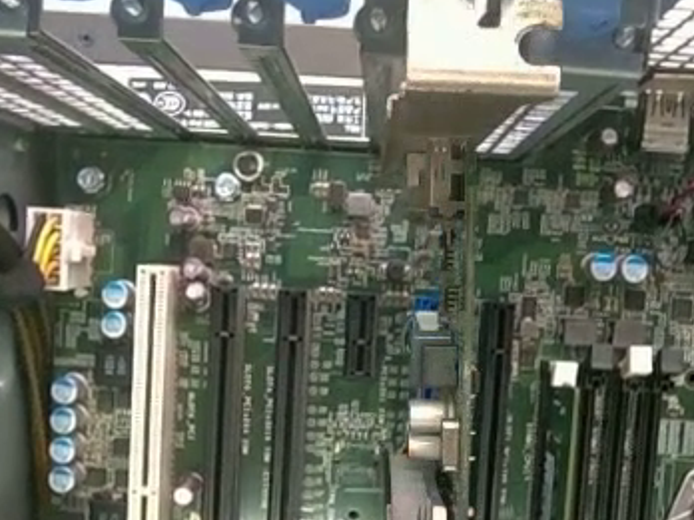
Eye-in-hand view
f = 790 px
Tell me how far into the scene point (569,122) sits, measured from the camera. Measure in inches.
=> around 6.9 inches
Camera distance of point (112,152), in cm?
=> around 24.4 centimetres
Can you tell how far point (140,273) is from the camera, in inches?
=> around 9.0 inches
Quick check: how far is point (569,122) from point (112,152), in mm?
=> around 138 millimetres
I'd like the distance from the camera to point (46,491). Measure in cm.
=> around 24.0 centimetres
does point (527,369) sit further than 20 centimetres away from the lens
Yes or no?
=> yes
